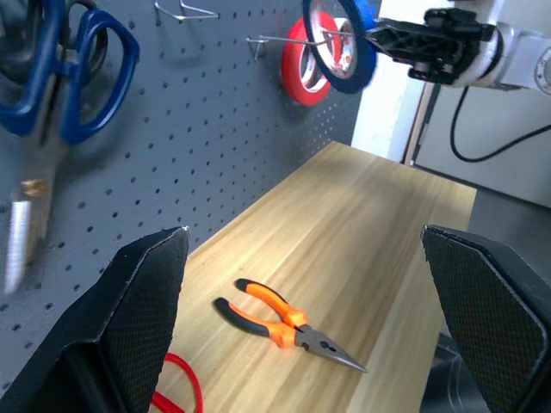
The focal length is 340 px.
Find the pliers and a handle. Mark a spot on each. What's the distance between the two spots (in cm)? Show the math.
Pliers: at (291, 333), depth ≈ 33.3 cm
Handle: at (294, 316), depth ≈ 34.6 cm
Offset across the image ≈ 1.4 cm
Depth offset = 34.6 - 33.3 = 1.3 cm
Distance = √(offset across the image² + depth offset²) = √(1.4² + 1.3²) = 1.9 cm
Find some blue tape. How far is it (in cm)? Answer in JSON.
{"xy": [358, 79], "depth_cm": 34.2}
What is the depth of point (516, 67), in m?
0.315
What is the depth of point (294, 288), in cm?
39.5
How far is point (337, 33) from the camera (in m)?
0.401
